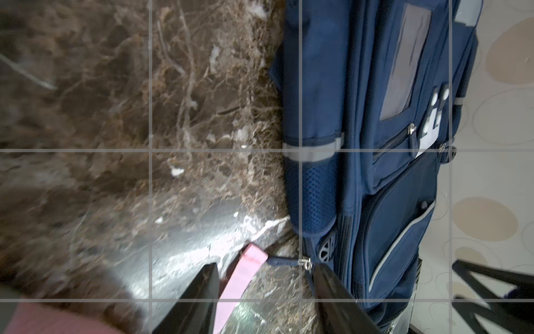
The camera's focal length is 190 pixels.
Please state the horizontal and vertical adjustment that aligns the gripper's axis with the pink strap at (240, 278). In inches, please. Left by 0.9 inches, down by 2.7 inches.
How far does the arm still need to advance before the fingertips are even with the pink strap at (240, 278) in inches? 1.7 inches.
